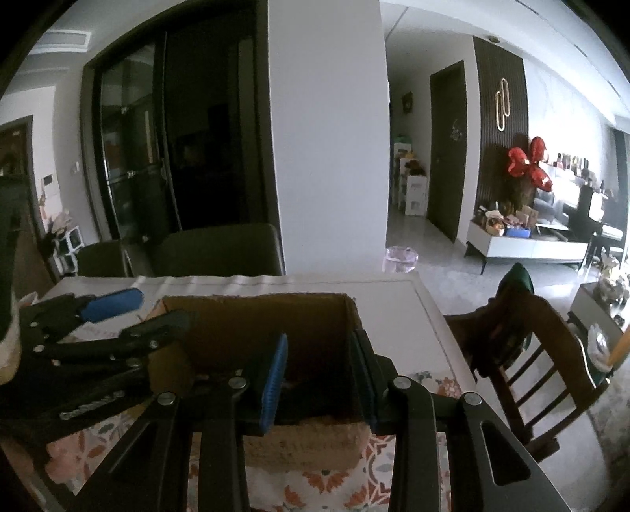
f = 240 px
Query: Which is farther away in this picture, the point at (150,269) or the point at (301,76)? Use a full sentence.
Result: Ranking the point at (150,269) and the point at (301,76) by depth, the farther comes out as the point at (150,269).
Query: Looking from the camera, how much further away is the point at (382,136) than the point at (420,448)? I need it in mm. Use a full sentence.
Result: Compared with the point at (420,448), the point at (382,136) is farther from the lens by 1026 millimetres.
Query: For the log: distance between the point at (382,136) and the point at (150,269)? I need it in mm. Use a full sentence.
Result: Measured in 3D, the distance from the point at (382,136) to the point at (150,269) is 1889 millimetres.
